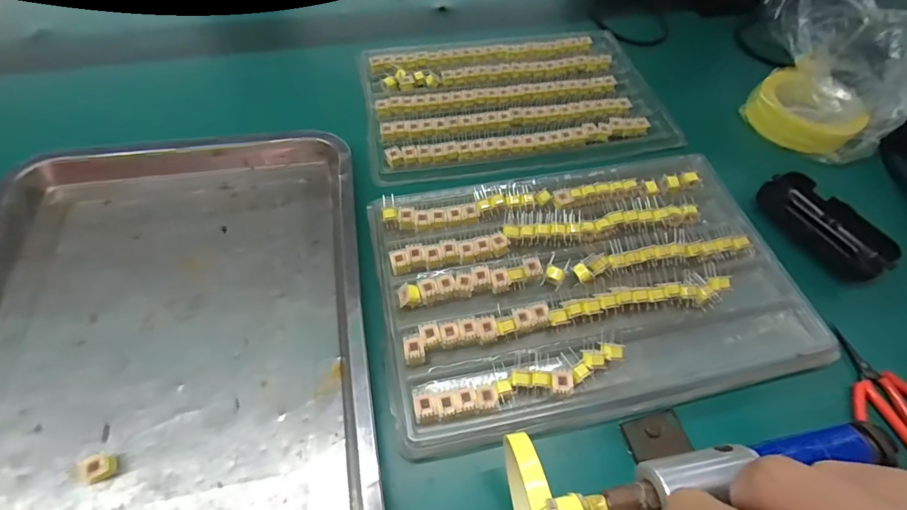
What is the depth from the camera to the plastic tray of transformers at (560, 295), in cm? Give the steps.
Opposite edges: (390, 402), (837, 342)
Actual size parallel to the image plane ≈ 36.4 cm
Apparent size = √((837 − 390)² + (402 − 342)²) = 451 px
Focal length ≈ 420 px
Distance = focal length × actual size ÷ apparent size = 420 × 36.4 ÷ 451 = 33.9 cm
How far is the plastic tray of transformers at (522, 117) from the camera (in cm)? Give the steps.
Opposite edges: (368, 156), (681, 129)
Actual size parallel to the image plane ≈ 35.4 cm
Apparent size = √((681 − 368)² + (156 − 129)²) = 314 px
Distance = focal length × actual size ÷ apparent size = 420 × 35.4 ÷ 314 = 47.4 cm
